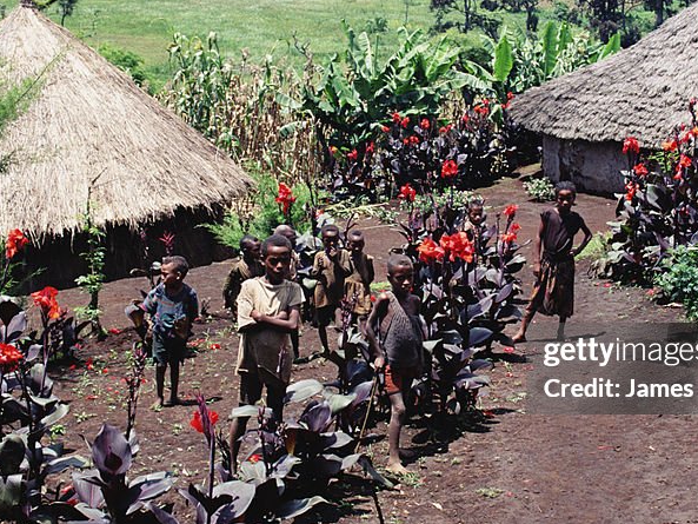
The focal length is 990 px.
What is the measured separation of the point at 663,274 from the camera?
934 centimetres

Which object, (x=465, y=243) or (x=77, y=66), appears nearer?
(x=465, y=243)

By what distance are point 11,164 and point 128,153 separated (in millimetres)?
2222

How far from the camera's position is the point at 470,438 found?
692 cm

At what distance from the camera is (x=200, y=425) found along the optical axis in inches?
171

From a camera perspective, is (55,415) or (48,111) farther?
(48,111)

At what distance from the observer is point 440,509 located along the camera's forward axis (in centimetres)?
588

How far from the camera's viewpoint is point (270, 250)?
6.09 meters

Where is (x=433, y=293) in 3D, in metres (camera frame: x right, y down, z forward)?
(0.68, 0.25, 7.90)

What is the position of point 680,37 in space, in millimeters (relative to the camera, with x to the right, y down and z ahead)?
(5896, -3995, 17228)

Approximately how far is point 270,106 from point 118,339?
9060 millimetres

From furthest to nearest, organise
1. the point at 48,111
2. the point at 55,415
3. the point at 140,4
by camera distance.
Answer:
the point at 140,4 > the point at 48,111 > the point at 55,415

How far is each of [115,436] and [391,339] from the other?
213 centimetres

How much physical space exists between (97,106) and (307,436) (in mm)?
8381

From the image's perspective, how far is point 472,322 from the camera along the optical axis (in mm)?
8500

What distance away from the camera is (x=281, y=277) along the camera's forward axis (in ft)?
20.7

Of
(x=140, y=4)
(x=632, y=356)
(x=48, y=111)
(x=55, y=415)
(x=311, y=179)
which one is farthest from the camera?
(x=140, y=4)

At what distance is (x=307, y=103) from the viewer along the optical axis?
18410mm

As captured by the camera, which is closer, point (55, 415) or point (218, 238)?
point (55, 415)

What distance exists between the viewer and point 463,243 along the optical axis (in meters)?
6.90

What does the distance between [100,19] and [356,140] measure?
129 feet

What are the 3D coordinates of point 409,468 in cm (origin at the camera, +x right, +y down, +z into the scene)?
(39, 134, 650)

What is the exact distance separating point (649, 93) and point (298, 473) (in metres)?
12.4
